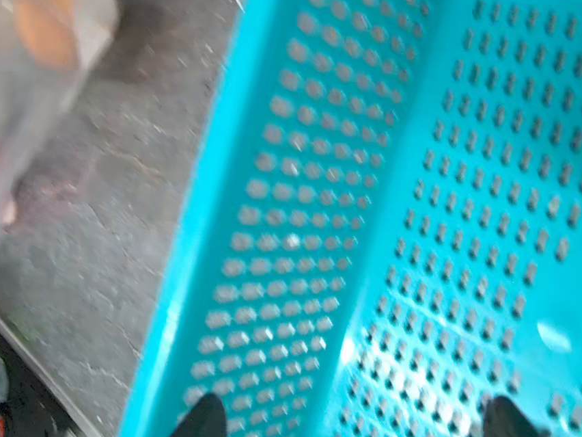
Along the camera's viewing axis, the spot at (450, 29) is 8.4 in out.
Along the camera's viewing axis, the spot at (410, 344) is 9.1 in out.
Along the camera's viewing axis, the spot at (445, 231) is 8.8 in out.
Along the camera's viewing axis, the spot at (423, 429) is 9.0 in out.
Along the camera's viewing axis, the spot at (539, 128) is 7.6 in out.
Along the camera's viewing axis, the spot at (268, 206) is 7.5 in out.
